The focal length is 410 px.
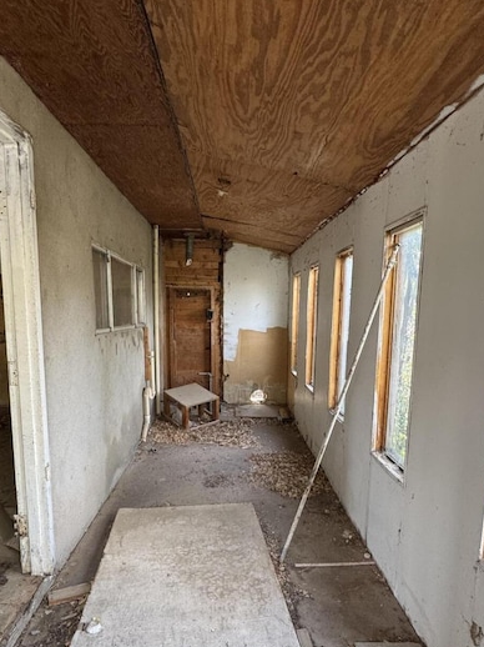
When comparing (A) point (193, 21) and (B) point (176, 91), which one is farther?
(B) point (176, 91)

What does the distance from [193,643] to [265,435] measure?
417 cm

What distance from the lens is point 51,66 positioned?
211 centimetres

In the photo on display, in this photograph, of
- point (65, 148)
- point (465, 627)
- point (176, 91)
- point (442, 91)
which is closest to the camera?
point (465, 627)

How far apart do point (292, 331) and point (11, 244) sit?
5348 millimetres

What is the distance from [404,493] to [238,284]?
5.57m

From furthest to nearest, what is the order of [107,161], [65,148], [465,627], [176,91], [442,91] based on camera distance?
1. [107,161]
2. [65,148]
3. [176,91]
4. [442,91]
5. [465,627]

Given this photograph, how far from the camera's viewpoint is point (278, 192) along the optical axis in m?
3.96

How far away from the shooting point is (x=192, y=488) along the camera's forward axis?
386 cm

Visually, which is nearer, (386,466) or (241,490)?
(386,466)

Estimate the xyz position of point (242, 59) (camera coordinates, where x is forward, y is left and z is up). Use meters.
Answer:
(1.96, 0.00, 1.12)

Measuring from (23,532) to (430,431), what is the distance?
7.61 ft

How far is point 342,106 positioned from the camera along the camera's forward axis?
7.28 feet

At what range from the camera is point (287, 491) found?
12.7 ft

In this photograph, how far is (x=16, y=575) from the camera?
2.15 metres

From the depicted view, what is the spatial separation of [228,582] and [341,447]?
1.82 m

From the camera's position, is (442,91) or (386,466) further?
(386,466)

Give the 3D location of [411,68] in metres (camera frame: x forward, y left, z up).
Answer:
(1.84, -0.69, 1.01)

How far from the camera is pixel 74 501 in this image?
2676 mm

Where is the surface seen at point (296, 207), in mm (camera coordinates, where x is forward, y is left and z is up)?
(4366, -549, 1113)

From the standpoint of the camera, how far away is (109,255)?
152 inches

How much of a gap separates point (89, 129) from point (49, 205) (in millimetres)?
627

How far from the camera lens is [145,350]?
5.66 metres
